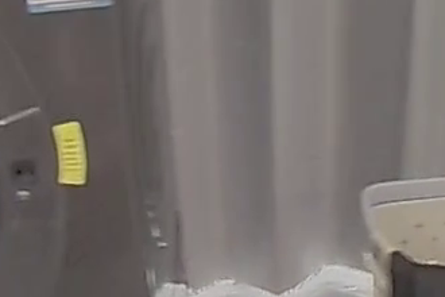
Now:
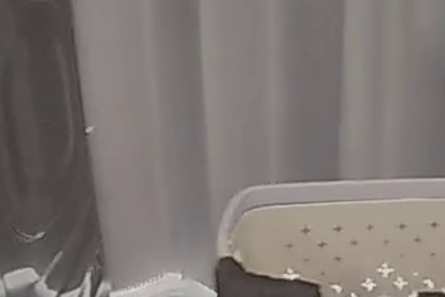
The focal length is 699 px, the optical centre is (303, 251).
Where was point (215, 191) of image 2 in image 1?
[282, 193]
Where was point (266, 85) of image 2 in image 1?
[325, 86]
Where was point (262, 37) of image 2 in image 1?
[323, 38]
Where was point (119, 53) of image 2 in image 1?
[182, 55]
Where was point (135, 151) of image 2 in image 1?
[194, 156]
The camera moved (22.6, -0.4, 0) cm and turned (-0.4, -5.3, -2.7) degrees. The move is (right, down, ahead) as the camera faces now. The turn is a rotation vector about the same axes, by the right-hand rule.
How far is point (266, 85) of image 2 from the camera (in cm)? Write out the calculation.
Match in image 1: (325, 86)
Lens distortion: small
Without the rotation = (325, 86) rotated by (0.4, 5.3, 2.7) degrees = (398, 82)
Parallax in x = 398 - 266 = 132 px
Pixels from centre = 398 - 303 = 95 px
Depth = (focal length * move right - pixels from centre * move ahead) / parallax = (699 * 22.6 - 95 * 0) / 132 = (15797.4 - 0) / 132 = 15797.4 / 132 = 119.7 cm
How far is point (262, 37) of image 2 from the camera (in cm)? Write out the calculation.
Match in image 1: (323, 38)
Lens distortion: too large to triangulate
Estimated depth: about 114.1 cm
